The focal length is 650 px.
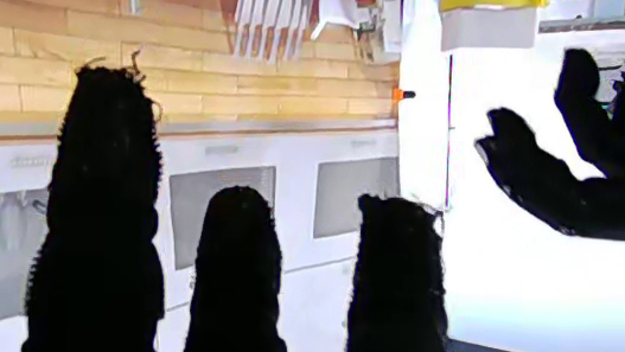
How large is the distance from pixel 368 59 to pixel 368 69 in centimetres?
1.5

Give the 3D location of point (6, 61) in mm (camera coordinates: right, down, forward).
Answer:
(-288, -110, 571)

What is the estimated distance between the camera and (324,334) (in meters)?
1.061

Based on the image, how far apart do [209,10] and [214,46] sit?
0.047m

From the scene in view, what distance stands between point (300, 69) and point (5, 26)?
48.5 centimetres

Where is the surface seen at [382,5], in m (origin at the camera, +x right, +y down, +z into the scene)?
(0.106, -0.278, 1.104)

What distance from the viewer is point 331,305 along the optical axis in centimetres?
107.7

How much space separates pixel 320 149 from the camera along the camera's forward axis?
102.6cm

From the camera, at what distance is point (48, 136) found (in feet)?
2.000

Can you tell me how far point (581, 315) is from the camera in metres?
4.549

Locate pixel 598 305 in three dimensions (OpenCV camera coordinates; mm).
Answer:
(1718, 804, 4430)

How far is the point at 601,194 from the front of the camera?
327 mm

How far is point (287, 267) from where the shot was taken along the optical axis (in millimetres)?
978

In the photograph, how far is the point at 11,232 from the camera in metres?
0.571

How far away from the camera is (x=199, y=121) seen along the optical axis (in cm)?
82.8
